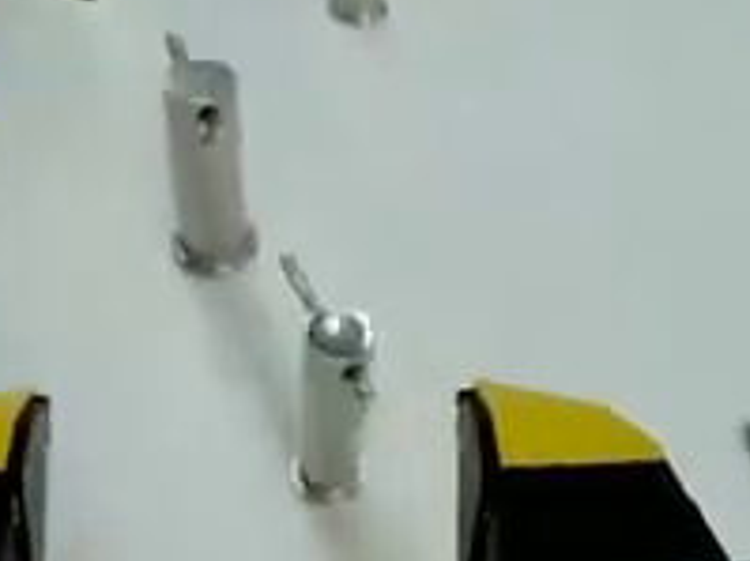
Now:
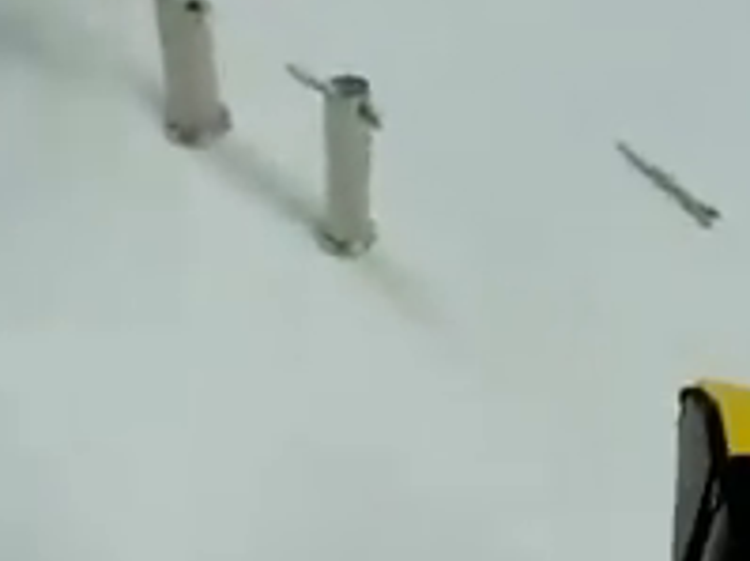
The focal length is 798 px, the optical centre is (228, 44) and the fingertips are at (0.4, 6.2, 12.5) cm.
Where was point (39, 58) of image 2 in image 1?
[77, 102]
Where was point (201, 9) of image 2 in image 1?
[217, 120]
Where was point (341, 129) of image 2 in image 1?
[322, 378]
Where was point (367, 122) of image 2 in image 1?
[357, 385]
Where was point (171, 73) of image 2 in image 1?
[178, 187]
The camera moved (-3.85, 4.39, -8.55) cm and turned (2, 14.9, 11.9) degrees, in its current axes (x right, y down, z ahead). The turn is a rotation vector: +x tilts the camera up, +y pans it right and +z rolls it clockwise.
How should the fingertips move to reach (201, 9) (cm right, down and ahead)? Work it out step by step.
Same point in image 1: (217, 120)
Lens distortion: small
Corrected for the turn = (217, 120) rotated by (-2, -14.9, -11.9) degrees = (25, 174)
Shift in x = 25 − 201 = -176 px
Pixels from centre = 25 − 228 = -203 px
Depth = (focal length × move right − pixels from centre × move ahead) / shift = (798 × (-3.85) − (-203) × (-8.55)) / (-176) = (-3072.3 − 1735.65) / (-176) = -4807.95 / (-176) = 27.3 cm
Right of the camera = (x − centre x) × depth / focal length = (201 − 228) × 27.3 / 798 = -0.9 cm
Down from the camera = (y − centre y) × depth / focal length = (9 − 44) × 27.3 / 798 = -1.2 cm
From the fingertips = (right, down, depth) − fingertips = (-0.9, -1.2, 27.3) − (0.4, 6.2, 12.5) = (-1.3, -7.4, 14.8) cm
Between the fingers? no
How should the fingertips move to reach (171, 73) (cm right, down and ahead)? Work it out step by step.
Same point in image 1: (178, 187)
Lens distortion: small
Corrected for the turn = (178, 187) rotated by (-2, -14.9, -11.9) degrees = (-2, 253)
Shift in y = 253 − 73 = 180 px
Pixels from centre = 253 − 44 = 209 px
Depth = (focal length × move down − pixels from centre × move ahead) / shift = (798 × 4.39 − 209 × (-8.55)) / 180 = (3503.22 − (-1786.95)) / 180 = 5290.17 / 180 = 29.4 cm
Right of the camera = (x − centre x) × depth / focal length = (171 − 228) × 29.4 / 798 = -2.1 cm
Down from the camera = (y − centre y) × depth / focal length = (73 − 44) × 29.4 / 798 = 1.1 cm
From the fingertips = (right, down, depth) − fingertips = (-2.1, 1.1, 29.4) − (0.4, 6.2, 12.5) = (-2.5, -5.1, 16.9) cm
Between the fingers? no
